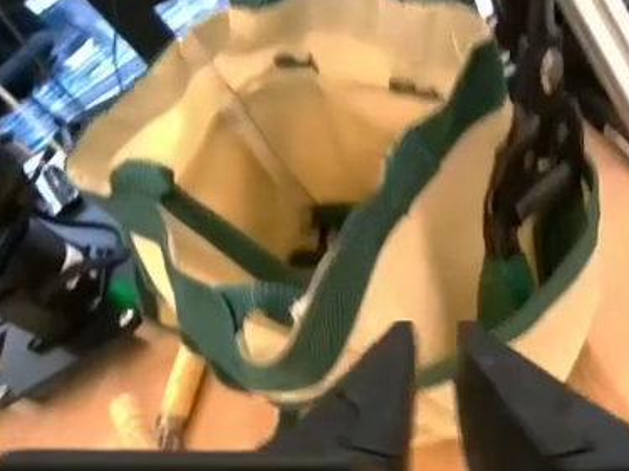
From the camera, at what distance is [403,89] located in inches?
7.85

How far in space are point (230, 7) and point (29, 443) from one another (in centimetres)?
31.6

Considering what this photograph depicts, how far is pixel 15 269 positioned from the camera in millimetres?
349

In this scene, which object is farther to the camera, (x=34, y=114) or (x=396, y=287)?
(x=34, y=114)

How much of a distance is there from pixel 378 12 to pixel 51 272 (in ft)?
0.912

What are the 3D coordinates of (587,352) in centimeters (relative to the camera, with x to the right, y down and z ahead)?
(11.8, 5.1, 22.0)

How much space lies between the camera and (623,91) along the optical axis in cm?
24.6

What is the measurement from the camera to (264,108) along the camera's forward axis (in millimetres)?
280

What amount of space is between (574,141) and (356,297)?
0.243 ft

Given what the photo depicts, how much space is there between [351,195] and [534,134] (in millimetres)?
179

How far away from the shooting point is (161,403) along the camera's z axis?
0.316 meters

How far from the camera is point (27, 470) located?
1.46 inches

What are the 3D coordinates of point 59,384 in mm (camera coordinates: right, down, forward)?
(-179, 106, 405)

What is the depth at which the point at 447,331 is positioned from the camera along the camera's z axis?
0.152 metres

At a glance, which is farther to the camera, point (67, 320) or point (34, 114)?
point (34, 114)

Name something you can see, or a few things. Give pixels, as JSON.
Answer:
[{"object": "gardening bag", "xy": [341, 230]}]

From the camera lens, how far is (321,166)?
0.305 meters

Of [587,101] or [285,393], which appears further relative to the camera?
[587,101]
